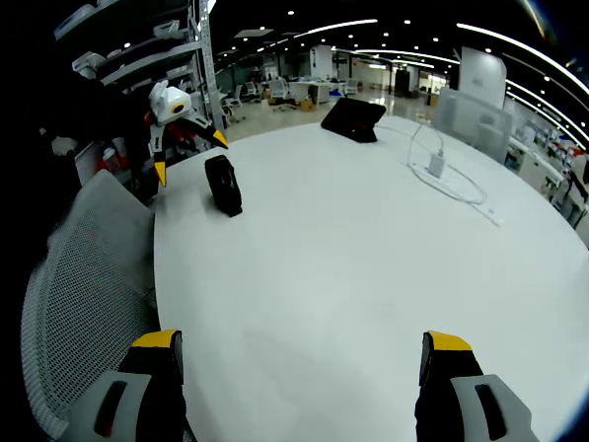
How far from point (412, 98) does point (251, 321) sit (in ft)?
20.269

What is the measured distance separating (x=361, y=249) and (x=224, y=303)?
0.598 ft

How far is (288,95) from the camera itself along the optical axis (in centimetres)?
394.0

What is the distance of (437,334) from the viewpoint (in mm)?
85

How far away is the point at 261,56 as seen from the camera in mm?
4225

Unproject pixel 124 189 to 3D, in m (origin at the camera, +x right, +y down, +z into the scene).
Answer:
(-0.344, -0.067, 0.318)

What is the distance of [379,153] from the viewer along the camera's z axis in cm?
47.2

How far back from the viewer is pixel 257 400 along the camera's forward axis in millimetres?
135

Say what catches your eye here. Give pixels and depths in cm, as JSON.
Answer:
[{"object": "case", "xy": [223, 184], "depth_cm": 34.0}]

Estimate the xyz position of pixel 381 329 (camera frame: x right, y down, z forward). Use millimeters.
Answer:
(88, 110, 179)

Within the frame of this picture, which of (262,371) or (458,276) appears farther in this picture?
(458,276)

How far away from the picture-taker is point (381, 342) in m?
0.168

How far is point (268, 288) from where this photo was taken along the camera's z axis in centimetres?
22.8

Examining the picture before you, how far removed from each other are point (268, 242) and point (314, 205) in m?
0.099

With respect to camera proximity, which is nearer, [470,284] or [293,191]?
[470,284]

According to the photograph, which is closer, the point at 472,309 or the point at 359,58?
the point at 472,309

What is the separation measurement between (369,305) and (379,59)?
618.2 centimetres

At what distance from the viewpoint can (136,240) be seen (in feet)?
0.968
